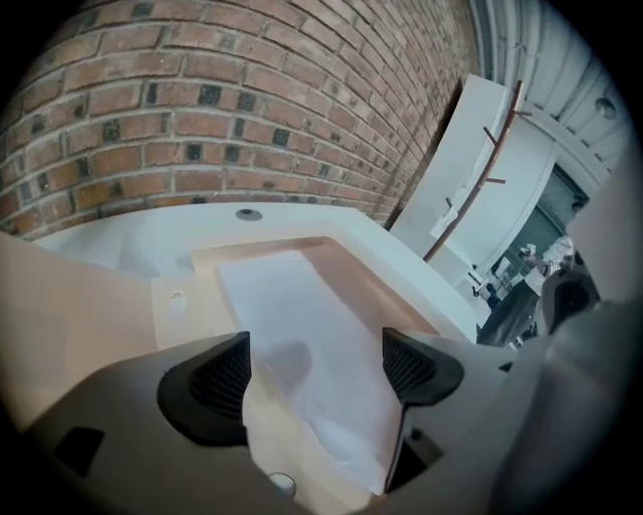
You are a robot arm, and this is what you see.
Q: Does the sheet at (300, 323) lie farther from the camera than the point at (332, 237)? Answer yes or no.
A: no
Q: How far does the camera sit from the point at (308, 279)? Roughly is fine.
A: 23 centimeters
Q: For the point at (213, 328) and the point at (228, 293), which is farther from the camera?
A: the point at (228, 293)
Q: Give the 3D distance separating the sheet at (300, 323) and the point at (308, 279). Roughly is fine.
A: 7 centimeters
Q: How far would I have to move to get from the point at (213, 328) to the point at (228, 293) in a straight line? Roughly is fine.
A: 5 centimeters
